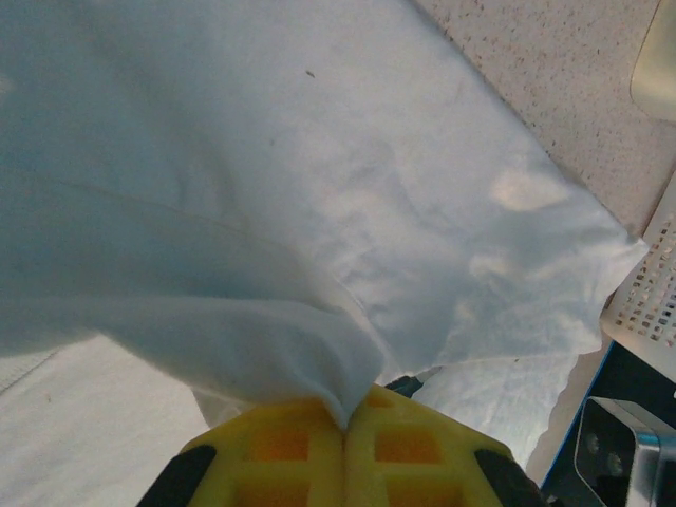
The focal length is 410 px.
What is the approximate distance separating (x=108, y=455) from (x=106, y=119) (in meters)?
0.115

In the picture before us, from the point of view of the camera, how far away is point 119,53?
107mm

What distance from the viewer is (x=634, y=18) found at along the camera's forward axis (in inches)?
11.76

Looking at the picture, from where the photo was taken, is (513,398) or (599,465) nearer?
(599,465)

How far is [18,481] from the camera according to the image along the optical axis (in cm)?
12.8

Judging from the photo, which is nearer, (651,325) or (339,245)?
(339,245)

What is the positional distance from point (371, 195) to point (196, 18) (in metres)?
0.097

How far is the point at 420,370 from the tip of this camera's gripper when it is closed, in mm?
174

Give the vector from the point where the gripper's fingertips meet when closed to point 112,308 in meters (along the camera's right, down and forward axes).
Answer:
(-0.069, -0.017, 0.029)

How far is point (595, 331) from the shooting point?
486mm

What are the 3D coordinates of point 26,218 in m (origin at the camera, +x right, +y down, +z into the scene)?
(-0.080, -0.009, 0.105)

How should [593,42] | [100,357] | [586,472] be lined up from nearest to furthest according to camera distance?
[100,357], [586,472], [593,42]

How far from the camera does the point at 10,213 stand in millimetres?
102

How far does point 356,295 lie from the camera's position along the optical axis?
19.8 centimetres

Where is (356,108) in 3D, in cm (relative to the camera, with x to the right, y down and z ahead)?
(0.7, -5.7, 16.2)

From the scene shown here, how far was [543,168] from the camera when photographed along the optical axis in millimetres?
276

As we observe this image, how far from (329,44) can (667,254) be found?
21.25 inches

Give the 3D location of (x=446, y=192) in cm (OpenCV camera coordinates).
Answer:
(5.8, -3.2, 22.0)

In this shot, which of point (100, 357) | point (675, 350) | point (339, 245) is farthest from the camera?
point (675, 350)

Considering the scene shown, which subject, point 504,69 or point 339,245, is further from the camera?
point 504,69

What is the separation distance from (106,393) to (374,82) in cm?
15.0

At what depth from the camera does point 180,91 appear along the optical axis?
11.9 centimetres

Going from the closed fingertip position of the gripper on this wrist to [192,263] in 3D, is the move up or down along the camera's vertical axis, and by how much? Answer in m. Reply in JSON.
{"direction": "up", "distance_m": 0.031}

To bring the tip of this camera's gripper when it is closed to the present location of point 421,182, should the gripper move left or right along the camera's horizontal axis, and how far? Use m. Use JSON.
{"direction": "right", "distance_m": 0.040}

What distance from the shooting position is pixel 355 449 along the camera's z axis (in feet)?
0.205

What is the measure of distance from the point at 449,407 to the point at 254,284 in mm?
231
